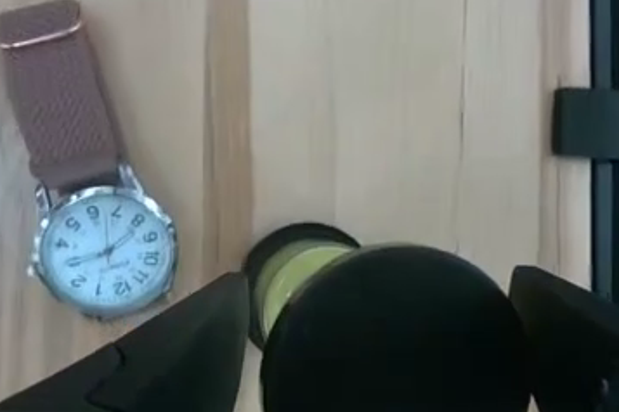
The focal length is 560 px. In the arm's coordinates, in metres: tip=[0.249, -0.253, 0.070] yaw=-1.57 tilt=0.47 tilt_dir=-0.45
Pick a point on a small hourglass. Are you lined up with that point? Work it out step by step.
Small hourglass: pixel (394, 371)
Spot straight below the gripper: (386, 291)
Error right in the picture: about -0.006 m
Error up in the picture: about -0.010 m
Picture right, in the arm's axes = (cos(yaw), sin(yaw)) = (cos(-1.57), sin(-1.57)) = (0.001, -1.000)
Picture up, in the arm's axes = (-sin(yaw), cos(yaw)) = (1.000, 0.001)
Move = error right * picture right + error up * picture up = -0.006 * (0.001, -1.000) + (-0.010) * (1.000, 0.001) = (-0.010, 0.006) m
Target = tip + move = (0.249, -0.253) + (-0.010, 0.006) = (0.239, -0.247) m
Length of the move = sqrt((-0.010)^2 + 0.006^2) = 0.012 m
Lined up (within 0.02 m)? 0.012 < 0.02, so yes
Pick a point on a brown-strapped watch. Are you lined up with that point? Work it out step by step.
Brown-strapped watch: pixel (89, 206)
Spot straight below the gripper: (386, 291)
Error right in the picture: about -0.067 m
Error up in the picture: about 0.018 m
Picture right, in the arm's axes = (cos(yaw), sin(yaw)) = (cos(-1.57), sin(-1.57)) = (0.001, -1.000)
Picture up, in the arm's axes = (-sin(yaw), cos(yaw)) = (1.000, 0.001)
Move = error right * picture right + error up * picture up = -0.067 * (0.001, -1.000) + 0.018 * (1.000, 0.001) = (0.018, 0.067) m
Target = tip + move = (0.249, -0.253) + (0.018, 0.067) = (0.267, -0.186) m
Length of the move = sqrt(0.018^2 + 0.067^2) = 0.069 m
Lined up (within 0.02 m)? 0.069 >= 0.02, so no
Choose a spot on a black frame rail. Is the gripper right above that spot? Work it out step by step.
Black frame rail: pixel (609, 83)
Spot straight below the gripper: (386, 291)
Error right in the picture: about 0.114 m
Error up in the picture: about 0.069 m
Picture right, in the arm's axes = (cos(yaw), sin(yaw)) = (cos(-1.57), sin(-1.57)) = (0.001, -1.000)
Picture up, in the arm's axes = (-sin(yaw), cos(yaw)) = (1.000, 0.001)
Move = error right * picture right + error up * picture up = 0.114 * (0.001, -1.000) + 0.069 * (1.000, 0.001) = (0.069, -0.114) m
Target = tip + move = (0.249, -0.253) + (0.069, -0.114) = (0.318, -0.367) m
Length of the move = sqrt(0.069^2 + (-0.114)^2) = 0.133 m
Lined up (within 0.02 m)? 0.133 >= 0.02, so no
